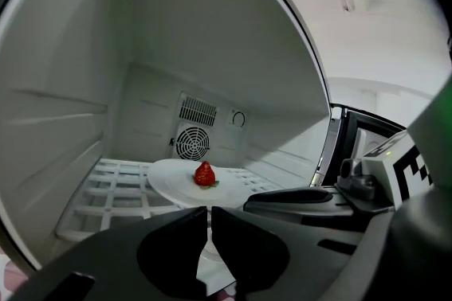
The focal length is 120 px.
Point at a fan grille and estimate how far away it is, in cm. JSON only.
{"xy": [192, 142], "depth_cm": 26.0}
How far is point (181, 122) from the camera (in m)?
0.24
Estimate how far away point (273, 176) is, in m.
0.28
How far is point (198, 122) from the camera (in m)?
0.27
